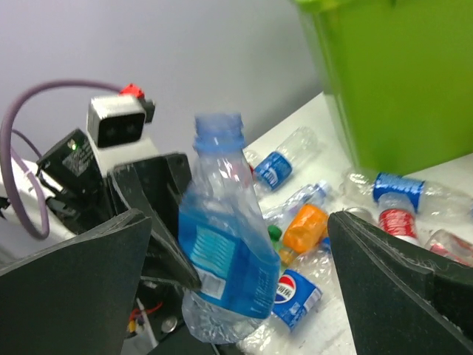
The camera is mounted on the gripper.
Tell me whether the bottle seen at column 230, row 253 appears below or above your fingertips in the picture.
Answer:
below
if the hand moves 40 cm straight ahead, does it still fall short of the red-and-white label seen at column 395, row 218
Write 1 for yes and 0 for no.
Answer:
0
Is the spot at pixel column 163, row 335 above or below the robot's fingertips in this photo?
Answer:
below
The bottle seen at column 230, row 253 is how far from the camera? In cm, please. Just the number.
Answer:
21.9
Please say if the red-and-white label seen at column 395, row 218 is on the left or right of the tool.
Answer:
right
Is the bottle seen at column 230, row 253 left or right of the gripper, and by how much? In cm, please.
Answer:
0.7 left
